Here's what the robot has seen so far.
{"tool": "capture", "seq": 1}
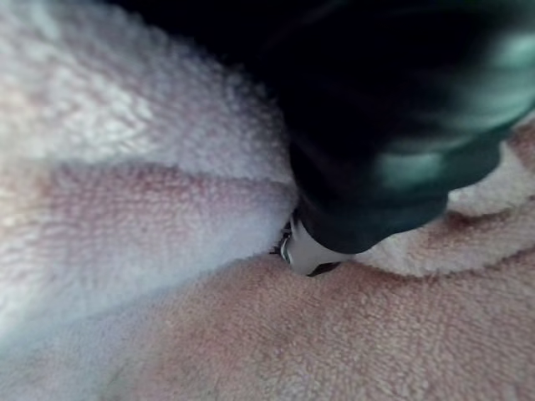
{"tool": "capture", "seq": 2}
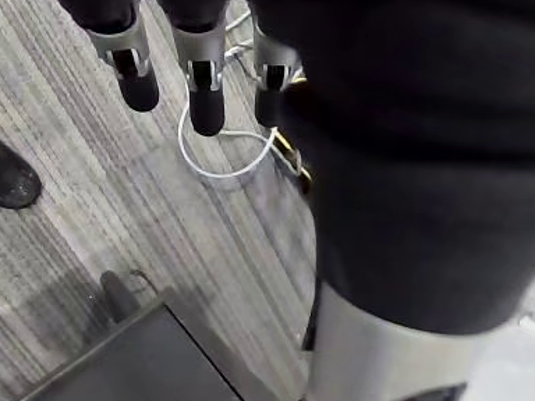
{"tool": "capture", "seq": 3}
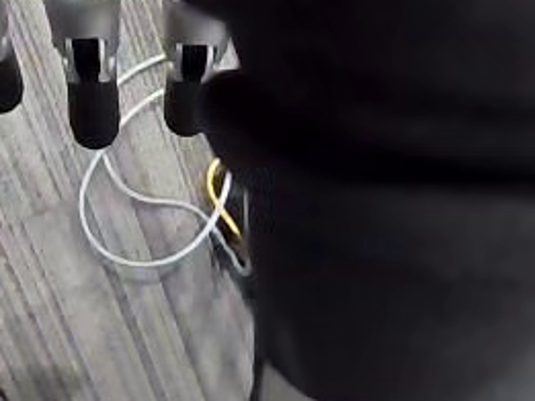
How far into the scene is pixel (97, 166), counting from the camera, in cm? 62.5cm
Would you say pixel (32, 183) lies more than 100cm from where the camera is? no
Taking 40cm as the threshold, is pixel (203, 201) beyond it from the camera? yes
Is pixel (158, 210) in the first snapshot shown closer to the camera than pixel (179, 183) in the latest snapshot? yes
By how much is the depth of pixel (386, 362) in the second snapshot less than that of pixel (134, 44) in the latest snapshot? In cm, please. 57.1cm
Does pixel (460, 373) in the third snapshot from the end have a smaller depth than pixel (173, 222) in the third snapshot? yes
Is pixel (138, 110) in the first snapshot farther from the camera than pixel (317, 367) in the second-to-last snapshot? no
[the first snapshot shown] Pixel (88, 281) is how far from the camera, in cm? 6.3cm
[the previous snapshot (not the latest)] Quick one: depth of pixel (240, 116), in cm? 67.6cm
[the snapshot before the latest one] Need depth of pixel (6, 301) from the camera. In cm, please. 55.1cm
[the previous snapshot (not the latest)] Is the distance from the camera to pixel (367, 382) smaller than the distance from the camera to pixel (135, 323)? yes
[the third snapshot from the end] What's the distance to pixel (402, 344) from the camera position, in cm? 8.1cm
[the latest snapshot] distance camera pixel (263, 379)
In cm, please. 6.8cm
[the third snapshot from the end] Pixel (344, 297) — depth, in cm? 9.3cm
